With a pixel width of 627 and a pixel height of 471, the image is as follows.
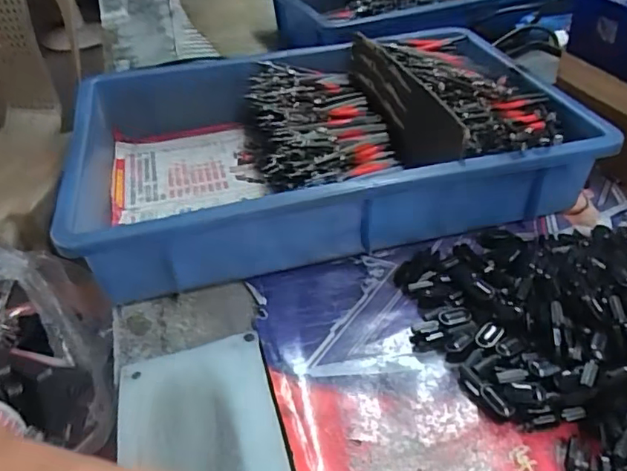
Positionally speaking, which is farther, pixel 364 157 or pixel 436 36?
pixel 436 36

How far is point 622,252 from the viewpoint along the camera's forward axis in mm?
379

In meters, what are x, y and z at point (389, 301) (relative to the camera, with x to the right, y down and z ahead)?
(0.057, 0.050, 0.406)

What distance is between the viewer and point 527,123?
44.4 cm

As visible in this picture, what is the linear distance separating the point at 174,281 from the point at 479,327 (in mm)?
221

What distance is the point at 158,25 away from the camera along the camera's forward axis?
976mm

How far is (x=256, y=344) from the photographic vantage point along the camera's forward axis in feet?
1.227

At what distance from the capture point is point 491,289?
381mm

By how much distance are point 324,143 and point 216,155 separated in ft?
0.520

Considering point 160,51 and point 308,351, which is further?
point 160,51

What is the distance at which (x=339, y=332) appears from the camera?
38.6 cm

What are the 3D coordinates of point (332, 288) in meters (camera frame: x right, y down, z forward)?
(0.015, 0.041, 0.422)

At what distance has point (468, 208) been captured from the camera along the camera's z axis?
0.437 meters

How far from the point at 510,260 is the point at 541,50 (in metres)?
0.428

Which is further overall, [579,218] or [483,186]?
[579,218]

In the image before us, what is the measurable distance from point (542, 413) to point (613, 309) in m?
0.080

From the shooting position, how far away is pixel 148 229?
364 mm

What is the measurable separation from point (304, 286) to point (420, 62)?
26.7 centimetres

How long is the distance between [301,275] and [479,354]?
0.149 metres

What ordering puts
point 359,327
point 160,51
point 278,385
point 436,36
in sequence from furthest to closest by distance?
1. point 160,51
2. point 436,36
3. point 359,327
4. point 278,385

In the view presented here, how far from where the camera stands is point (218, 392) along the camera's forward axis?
33.7 centimetres

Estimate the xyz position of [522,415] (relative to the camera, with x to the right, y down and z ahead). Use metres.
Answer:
(0.124, 0.106, 0.317)

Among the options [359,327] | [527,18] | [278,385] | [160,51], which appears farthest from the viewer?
[160,51]
